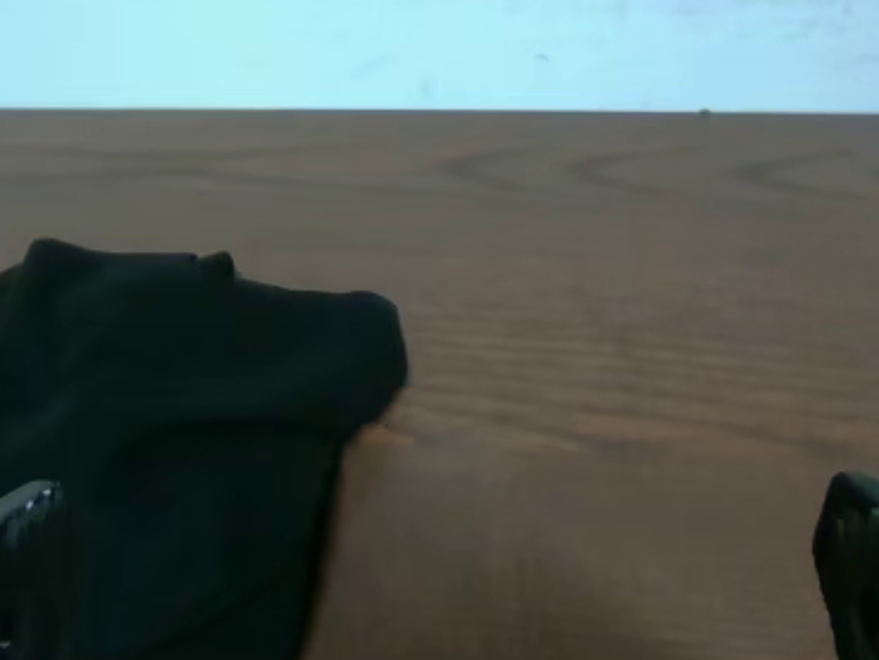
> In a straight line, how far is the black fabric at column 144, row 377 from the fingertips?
0.223 m.
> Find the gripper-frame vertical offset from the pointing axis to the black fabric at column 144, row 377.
Down by 0.100 m.
